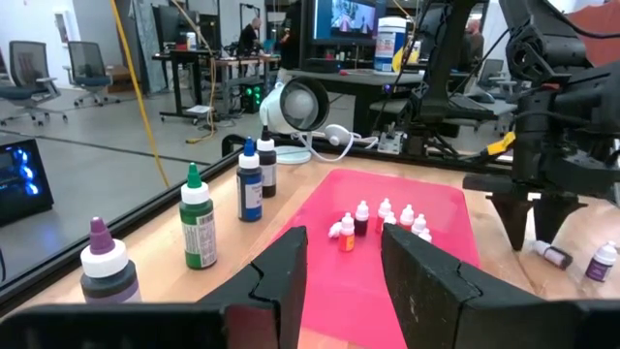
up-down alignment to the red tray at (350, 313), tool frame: 14.0 cm down
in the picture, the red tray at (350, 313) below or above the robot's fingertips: below
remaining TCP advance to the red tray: 11.1 cm
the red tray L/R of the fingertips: right
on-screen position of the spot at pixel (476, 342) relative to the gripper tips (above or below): below
